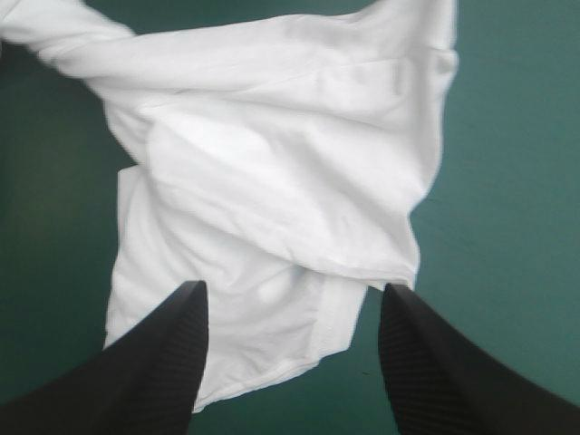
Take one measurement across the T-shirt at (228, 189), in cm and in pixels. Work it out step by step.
Actual size: about 24.4 cm
Endpoints: (228, 25), (228, 398)
Apparent size = 398 - 25 = 373 px
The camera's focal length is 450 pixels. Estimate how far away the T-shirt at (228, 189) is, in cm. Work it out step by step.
Distance = focal length * actual size / apparent size = 450 * 24.4 / 373 = 29.4 cm
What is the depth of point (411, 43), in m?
0.286
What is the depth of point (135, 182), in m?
0.304
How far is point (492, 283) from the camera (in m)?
0.290
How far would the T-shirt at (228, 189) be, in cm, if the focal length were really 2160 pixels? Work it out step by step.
Distance = focal length * actual size / apparent size = 2160 * 24.4 / 373 = 141.3 cm
